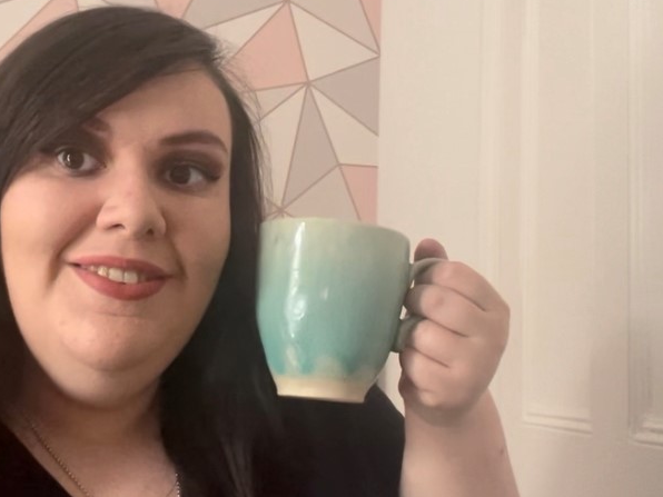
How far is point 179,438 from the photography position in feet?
2.22

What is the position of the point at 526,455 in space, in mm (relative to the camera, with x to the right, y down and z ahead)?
(238, 254, 1002)

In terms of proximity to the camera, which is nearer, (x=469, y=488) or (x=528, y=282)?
(x=469, y=488)

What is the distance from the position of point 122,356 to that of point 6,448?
0.12 m

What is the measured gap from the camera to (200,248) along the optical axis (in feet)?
2.00

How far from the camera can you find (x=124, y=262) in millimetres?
560

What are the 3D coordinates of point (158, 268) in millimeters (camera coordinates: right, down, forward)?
(-126, 15, 578)

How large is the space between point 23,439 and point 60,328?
11 centimetres

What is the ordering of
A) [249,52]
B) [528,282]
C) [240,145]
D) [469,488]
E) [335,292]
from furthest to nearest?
[249,52] > [528,282] > [240,145] > [469,488] > [335,292]

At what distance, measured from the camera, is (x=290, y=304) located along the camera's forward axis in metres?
0.56

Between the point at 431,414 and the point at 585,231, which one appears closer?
the point at 431,414

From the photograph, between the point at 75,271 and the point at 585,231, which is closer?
the point at 75,271

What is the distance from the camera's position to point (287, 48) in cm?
151

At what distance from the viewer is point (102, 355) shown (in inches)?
22.3

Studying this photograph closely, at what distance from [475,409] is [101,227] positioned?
32 cm

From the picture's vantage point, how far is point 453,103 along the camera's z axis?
4.14ft

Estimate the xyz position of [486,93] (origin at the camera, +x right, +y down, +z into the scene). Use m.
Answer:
(0.22, -0.22, 1.15)

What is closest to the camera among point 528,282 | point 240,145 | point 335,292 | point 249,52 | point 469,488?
point 335,292

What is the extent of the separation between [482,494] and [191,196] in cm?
33

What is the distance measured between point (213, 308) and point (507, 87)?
58cm

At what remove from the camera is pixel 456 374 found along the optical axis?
1.88ft

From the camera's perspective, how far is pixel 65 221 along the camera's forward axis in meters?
0.56

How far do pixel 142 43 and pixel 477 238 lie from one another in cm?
66
